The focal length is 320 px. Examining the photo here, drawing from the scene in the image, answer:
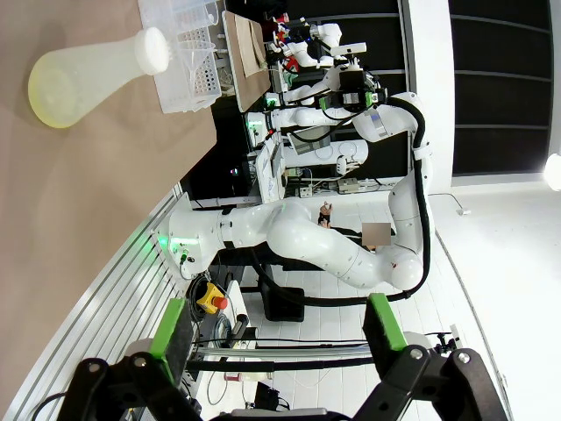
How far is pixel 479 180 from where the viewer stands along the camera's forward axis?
4443 millimetres

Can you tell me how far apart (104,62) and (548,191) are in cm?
597.9

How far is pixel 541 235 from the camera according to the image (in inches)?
124.84

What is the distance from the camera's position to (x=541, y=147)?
4180 millimetres

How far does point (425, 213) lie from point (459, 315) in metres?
2.470

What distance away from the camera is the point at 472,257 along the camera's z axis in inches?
125.33

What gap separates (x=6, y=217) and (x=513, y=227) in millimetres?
4684

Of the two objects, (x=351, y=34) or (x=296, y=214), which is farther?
(x=351, y=34)

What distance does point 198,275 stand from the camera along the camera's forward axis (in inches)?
38.26

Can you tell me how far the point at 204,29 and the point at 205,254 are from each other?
603mm

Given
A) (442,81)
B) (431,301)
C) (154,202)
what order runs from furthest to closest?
(442,81)
(431,301)
(154,202)

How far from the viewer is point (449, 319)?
8.446 feet

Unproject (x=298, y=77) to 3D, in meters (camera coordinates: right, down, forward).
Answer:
(0.279, -2.013, 4.317)

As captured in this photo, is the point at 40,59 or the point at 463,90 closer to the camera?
the point at 40,59

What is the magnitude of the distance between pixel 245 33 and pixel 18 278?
201.3 centimetres

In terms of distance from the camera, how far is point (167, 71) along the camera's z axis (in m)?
0.562

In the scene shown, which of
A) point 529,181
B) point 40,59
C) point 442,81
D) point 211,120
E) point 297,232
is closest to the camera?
point 40,59

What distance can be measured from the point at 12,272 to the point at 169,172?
415 mm

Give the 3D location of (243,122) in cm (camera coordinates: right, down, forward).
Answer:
(-21.0, -54.5, 178.7)

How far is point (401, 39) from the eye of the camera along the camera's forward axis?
3.938 meters

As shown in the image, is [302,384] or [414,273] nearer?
[414,273]

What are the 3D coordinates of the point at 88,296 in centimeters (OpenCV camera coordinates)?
(-36.7, 15.4, 52.3)

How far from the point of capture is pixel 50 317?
0.956ft
